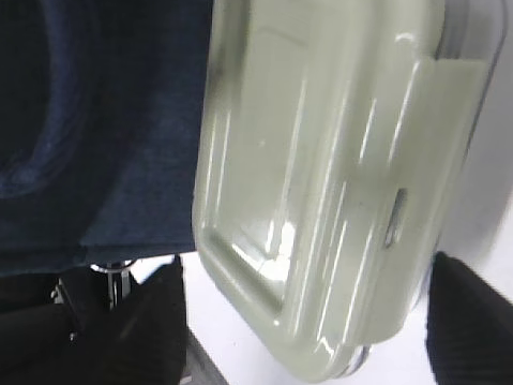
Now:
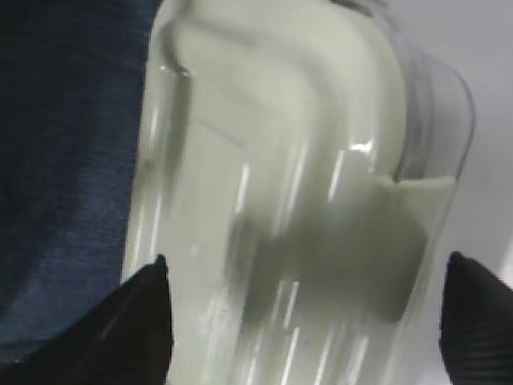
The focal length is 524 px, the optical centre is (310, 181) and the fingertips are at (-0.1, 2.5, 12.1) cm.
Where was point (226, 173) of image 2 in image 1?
[290, 71]
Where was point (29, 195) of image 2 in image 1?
[113, 114]
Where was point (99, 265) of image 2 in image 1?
[173, 178]
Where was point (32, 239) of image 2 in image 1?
[116, 155]
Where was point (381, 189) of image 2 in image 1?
[423, 66]
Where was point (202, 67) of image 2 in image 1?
out of view
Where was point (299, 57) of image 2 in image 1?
out of view
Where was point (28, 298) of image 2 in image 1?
[114, 207]
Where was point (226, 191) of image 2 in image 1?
[290, 88]
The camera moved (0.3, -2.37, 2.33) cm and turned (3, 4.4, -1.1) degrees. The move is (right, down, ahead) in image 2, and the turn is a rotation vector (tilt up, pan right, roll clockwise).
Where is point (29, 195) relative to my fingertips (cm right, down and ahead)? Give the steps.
Match in image 1: (113, 114)
Lens distortion: small
With the camera's turn undone = (113, 114) rotated by (-3, -4.4, 1.1) degrees = (68, 136)
Disparity in y = 136 - 195 = -59 px
Pixels from centre = 136 - 181 = -45 px
Depth = (focal length * move down - pixels from centre * move ahead) / disparity = (524 * (-2.37) - (-45) * 2.33) / (-59) = (-1241.88 - (-104.85)) / (-59) = -1137.03 / (-59) = 19.3 cm
Right of the camera = (x - centre x) * depth / focal length = (29 - 310) * 19.3 / 524 = -10.3 cm
Down from the camera = (y - centre y) * depth / focal length = (195 - 181) * 19.3 / 524 = 0.5 cm
Offset = (right, down, depth) - fingertips = (-10.3, 0.5, 19.3) - (-0.1, 2.5, 12.1) = (-10.2, -2.0, 7.2) cm
Between the fingers? no
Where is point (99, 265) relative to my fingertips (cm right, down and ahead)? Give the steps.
Match in image 1: (173, 178)
Lens distortion: small
With the camera's turn undone = (173, 178) rotated by (-3, -4.4, 1.1) degrees = (129, 203)
Disparity in y = 203 - 265 = -62 px
Pixels from centre = 203 - 181 = 22 px
Depth = (focal length * move down - pixels from centre * move ahead) / disparity = (524 * (-2.37) - 22 * 2.33) / (-62) = (-1241.88 - 51.26) / (-62) = -1293.14 / (-62) = 20.9 cm
Right of the camera = (x - centre x) * depth / focal length = (99 - 310) * 20.9 / 524 = -8.4 cm
Down from the camera = (y - centre y) * depth / focal length = (265 - 181) * 20.9 / 524 = 3.4 cm
Offset = (right, down, depth) - fingertips = (-8.4, 3.4, 20.9) - (-0.1, 2.5, 12.1) = (-8.3, 0.9, 8.8) cm
Between the fingers? no
